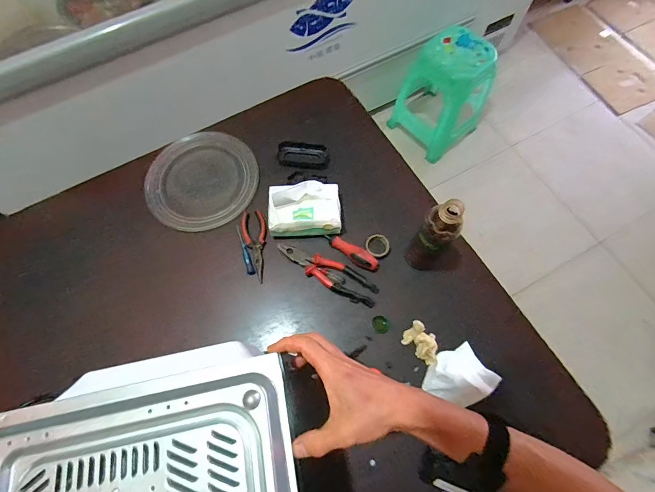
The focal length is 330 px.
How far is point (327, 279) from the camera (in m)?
0.626
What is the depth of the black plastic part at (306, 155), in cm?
73.7
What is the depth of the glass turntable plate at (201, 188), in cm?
72.8
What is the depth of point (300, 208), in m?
0.606
